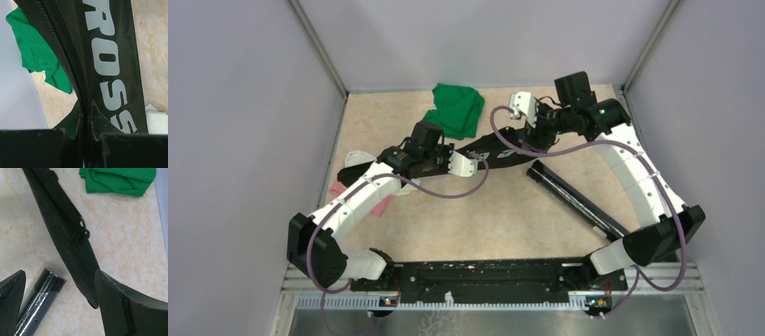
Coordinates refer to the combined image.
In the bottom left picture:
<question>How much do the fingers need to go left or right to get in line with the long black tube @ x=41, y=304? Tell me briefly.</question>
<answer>4.9 cm left to line up with the long black tube @ x=41, y=304.</answer>
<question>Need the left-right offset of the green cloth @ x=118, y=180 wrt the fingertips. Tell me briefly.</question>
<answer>From here, 16.2 cm right.</answer>
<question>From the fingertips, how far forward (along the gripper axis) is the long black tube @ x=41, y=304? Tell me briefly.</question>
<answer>That'd be 5.9 cm.</answer>
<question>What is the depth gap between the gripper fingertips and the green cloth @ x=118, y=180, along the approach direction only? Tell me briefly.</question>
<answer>35.5 cm more.</answer>
